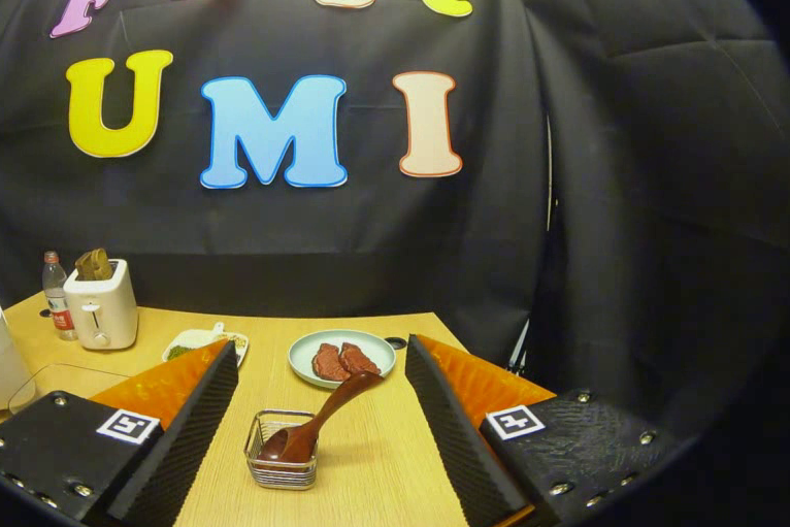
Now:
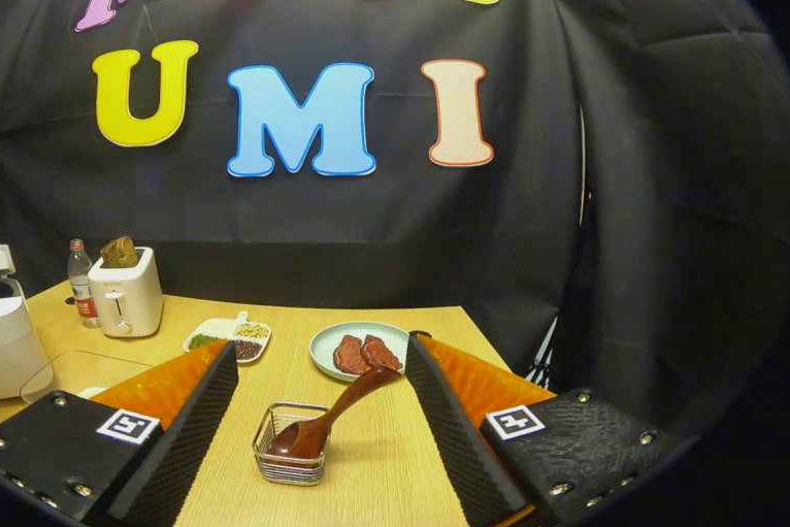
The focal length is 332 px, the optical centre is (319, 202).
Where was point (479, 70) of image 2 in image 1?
[449, 82]
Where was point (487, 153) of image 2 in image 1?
[455, 163]
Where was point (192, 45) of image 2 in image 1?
[167, 55]
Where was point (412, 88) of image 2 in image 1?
[383, 100]
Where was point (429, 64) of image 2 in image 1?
[400, 76]
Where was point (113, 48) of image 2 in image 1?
[88, 56]
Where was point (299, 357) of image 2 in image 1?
[278, 366]
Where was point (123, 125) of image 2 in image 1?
[96, 135]
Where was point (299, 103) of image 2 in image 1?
[272, 115]
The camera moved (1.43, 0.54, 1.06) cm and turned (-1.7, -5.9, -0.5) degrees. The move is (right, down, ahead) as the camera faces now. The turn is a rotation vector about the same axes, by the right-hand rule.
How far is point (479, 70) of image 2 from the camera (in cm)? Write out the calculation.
Same point in image 1: (449, 82)
Lens distortion: too large to triangulate
Depth: about 68.3 cm
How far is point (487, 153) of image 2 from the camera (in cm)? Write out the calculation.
Same point in image 1: (455, 163)
Lens distortion: too large to triangulate
Depth: about 69.6 cm
